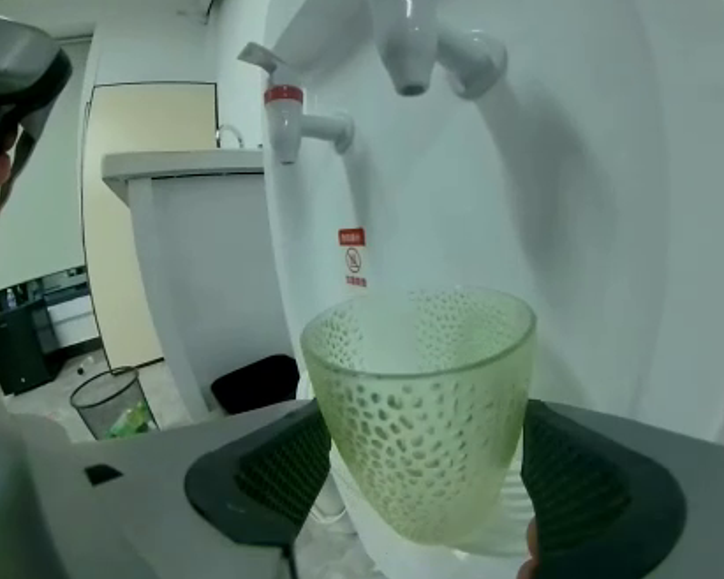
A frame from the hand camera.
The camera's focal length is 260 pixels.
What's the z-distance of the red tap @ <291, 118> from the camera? about 5.7 inches
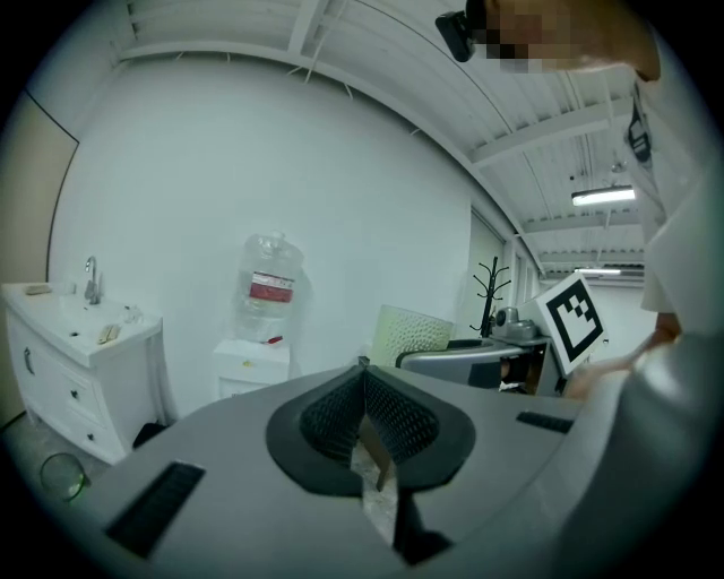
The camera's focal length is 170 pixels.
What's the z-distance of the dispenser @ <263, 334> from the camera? about 24.3 inches
